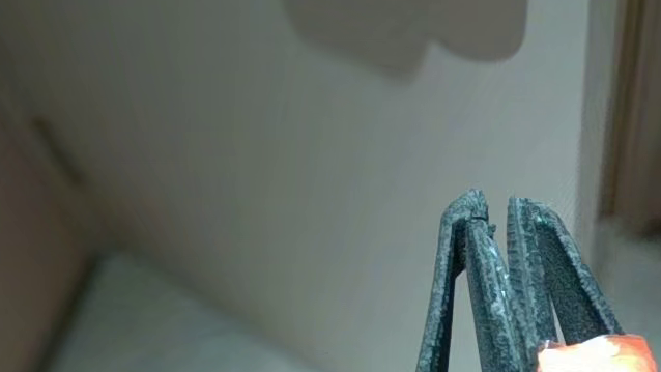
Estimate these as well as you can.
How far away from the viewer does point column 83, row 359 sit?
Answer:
4.4 feet
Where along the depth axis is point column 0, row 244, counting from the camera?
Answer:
4.5 feet
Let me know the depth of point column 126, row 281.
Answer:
4.8 feet
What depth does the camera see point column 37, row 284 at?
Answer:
4.8 feet
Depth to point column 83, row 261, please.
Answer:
5.0 feet
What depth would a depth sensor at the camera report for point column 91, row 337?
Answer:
4.5 feet
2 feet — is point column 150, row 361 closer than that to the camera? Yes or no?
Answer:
No
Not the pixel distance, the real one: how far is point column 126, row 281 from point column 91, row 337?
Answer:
0.4 feet
